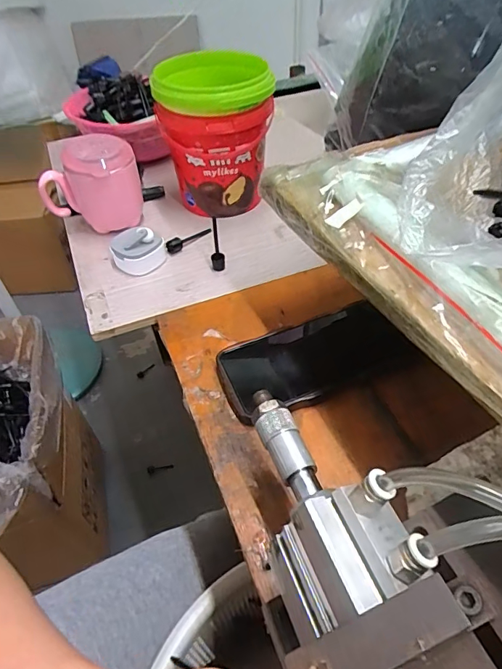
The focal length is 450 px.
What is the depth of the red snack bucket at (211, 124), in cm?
55.3
